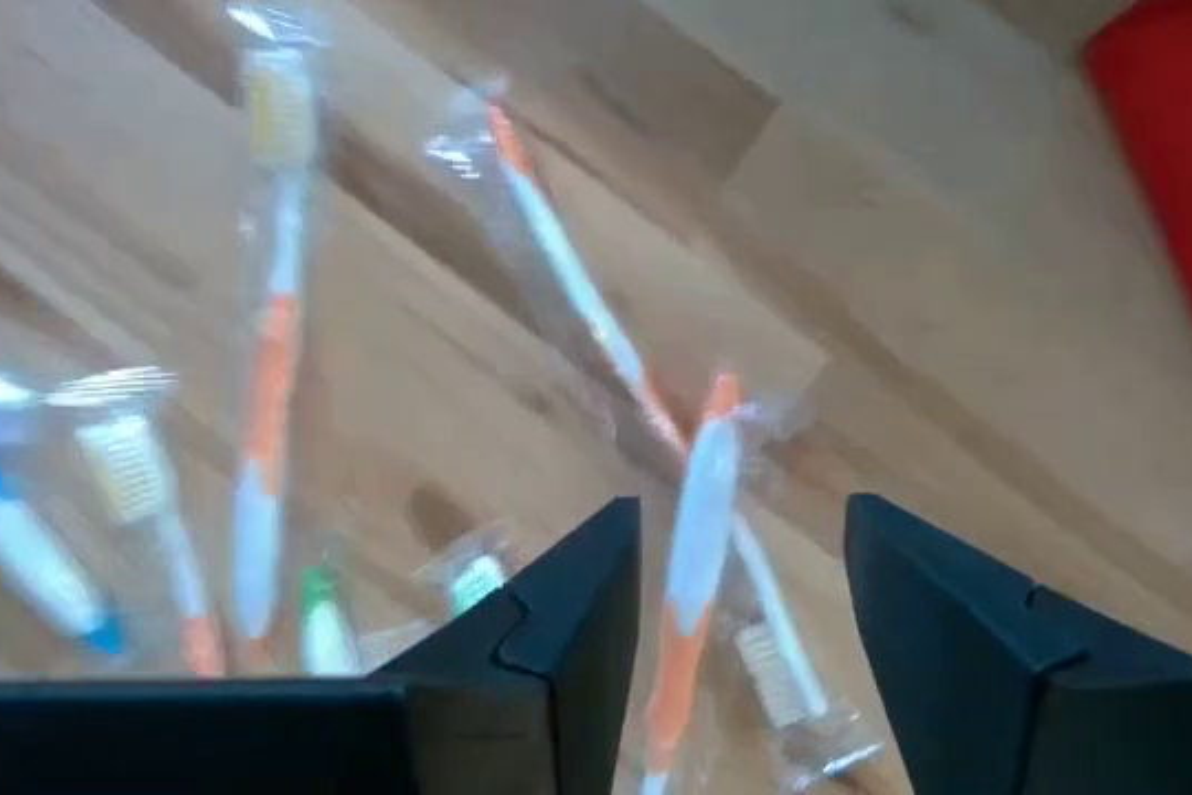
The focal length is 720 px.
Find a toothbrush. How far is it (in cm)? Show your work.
Position in the image: (126, 460)
Opposite edges: (108, 419), (224, 663)
Size in the image = √((224 − 108)² + (663 − 419)²) = 270 px
True size ≈ 8.5 cm
Distance = focal length × true size / size in the image = 720 × 8.5 / 270 = 22.7 cm
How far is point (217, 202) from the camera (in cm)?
20.7
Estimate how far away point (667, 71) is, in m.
0.181
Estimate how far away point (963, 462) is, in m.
0.182
